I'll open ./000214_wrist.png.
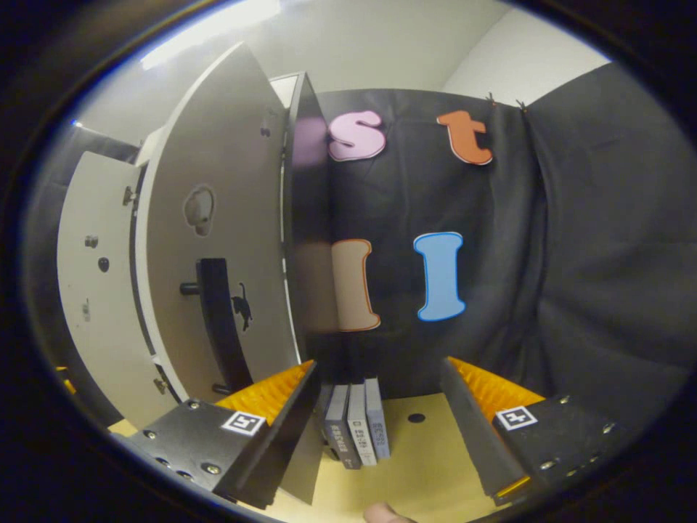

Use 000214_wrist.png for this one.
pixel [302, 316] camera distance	37.7cm
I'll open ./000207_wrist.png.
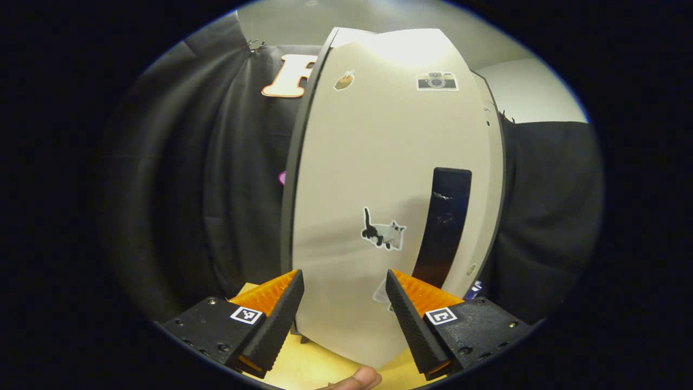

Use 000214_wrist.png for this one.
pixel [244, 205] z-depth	27.3cm
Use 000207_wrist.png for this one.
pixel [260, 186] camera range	59.8cm
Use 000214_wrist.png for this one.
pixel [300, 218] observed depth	41.3cm
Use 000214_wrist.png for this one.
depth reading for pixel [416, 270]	69.0cm
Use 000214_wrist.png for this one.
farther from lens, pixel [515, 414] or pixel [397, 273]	pixel [397, 273]
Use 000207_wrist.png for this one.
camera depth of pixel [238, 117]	51.7cm
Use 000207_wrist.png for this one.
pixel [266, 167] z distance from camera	59.0cm
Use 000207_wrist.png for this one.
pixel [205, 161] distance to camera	46.3cm
